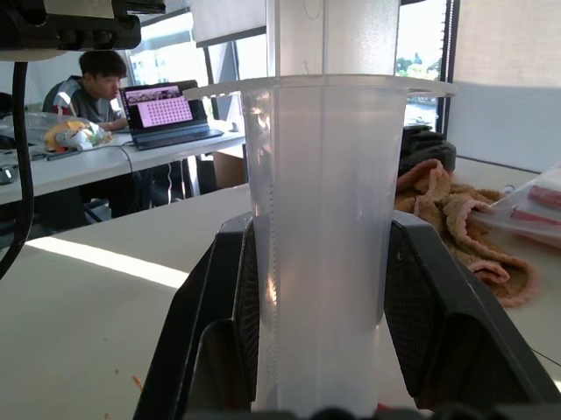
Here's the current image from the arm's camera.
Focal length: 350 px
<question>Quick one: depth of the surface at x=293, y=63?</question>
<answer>approx. 7.6 cm</answer>
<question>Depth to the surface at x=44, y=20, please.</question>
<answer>approx. 9.2 cm</answer>
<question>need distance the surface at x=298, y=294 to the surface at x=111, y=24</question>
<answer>approx. 10.0 cm</answer>
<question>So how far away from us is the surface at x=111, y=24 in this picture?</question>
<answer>approx. 10.7 cm</answer>
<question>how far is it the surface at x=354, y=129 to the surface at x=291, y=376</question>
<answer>approx. 6.5 cm</answer>
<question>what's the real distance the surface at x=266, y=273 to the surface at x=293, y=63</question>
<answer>approx. 5.0 cm</answer>
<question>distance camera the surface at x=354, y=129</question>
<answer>approx. 7.1 cm</answer>
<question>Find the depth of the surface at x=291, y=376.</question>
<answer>approx. 9.1 cm</answer>
